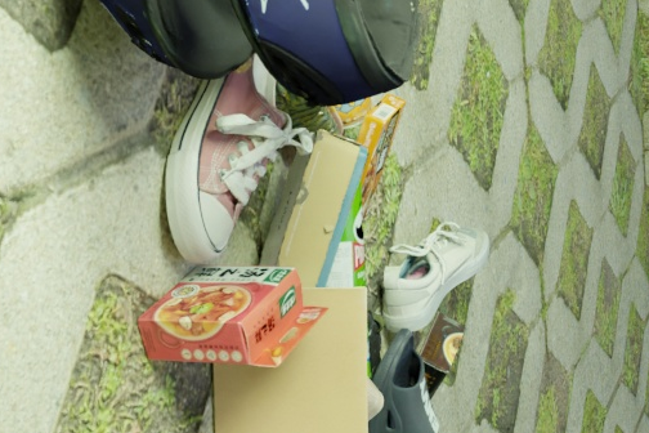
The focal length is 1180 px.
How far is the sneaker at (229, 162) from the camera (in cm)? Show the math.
Edges: (257, 58), (195, 264)
Real size across the view ≈ 19.5 cm
Size in the image = √((257 - 195)² + (264 - 58)²) = 215 px
Distance from the camera = focal length × real size / size in the image = 1180 × 19.5 / 215 = 107.0 cm
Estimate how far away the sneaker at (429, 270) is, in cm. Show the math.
Edges: (480, 230), (387, 329)
Real size across the view ≈ 17.6 cm
Size in the image = √((480 - 387)² + (329 - 230)²) = 136 px
Distance from the camera = focal length × real size / size in the image = 1180 × 17.6 / 136 = 152.7 cm
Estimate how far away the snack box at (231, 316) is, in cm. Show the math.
Edges: (139, 317), (322, 316)
Real size across the view ≈ 15.9 cm
Size in the image = √((322 - 139)² + (317 - 316)²) = 183 px
Distance from the camera = focal length × real size / size in the image = 1180 × 15.9 / 183 = 102.5 cm
